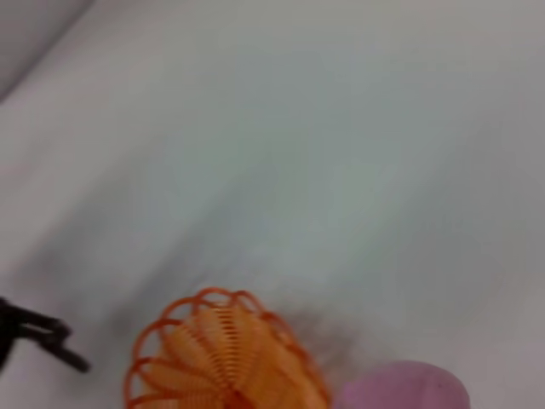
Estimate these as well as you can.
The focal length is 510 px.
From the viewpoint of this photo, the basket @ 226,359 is 34.4 cm away.
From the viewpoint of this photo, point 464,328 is 29.5 cm away.
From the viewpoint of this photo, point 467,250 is 31.7 cm away.
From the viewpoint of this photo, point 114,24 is 66.9 cm away.
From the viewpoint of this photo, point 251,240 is 39.6 cm away.
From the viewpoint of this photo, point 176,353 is 34.7 cm away.
